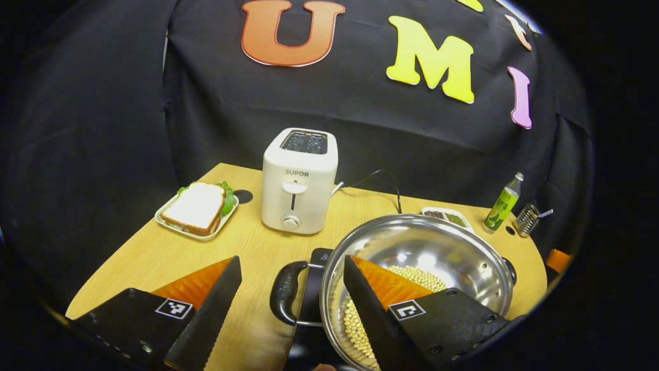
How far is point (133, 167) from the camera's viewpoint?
0.375 metres

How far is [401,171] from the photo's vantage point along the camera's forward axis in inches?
24.97

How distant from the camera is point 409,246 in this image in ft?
0.862

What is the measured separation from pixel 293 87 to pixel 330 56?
0.485ft

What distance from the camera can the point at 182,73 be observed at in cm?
40.8

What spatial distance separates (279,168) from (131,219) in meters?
0.546

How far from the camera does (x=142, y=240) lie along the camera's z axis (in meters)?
0.218

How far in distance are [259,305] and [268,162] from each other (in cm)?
22.5

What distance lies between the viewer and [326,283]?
152mm

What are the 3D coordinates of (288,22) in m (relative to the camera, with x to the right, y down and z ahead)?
(-0.093, -0.522, 0.391)

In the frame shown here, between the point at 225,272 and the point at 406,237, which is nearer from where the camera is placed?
the point at 225,272

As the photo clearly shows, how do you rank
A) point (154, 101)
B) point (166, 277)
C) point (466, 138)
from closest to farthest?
point (166, 277)
point (154, 101)
point (466, 138)

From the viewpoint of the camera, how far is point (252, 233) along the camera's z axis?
0.323 m

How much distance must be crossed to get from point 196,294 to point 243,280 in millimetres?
180

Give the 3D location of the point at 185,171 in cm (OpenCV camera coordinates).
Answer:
(-48.3, -4.9, 56.2)

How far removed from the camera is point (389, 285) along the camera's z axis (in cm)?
10.8

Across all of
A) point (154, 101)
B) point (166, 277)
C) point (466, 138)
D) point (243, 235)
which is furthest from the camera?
point (466, 138)

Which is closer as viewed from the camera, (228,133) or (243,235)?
(243,235)

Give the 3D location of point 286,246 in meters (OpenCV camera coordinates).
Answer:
(-0.068, 0.115, 0.315)

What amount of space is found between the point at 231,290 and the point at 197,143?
0.588 metres

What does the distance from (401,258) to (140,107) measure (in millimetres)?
730

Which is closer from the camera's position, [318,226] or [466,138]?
[318,226]

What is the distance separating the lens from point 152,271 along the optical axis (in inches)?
7.20
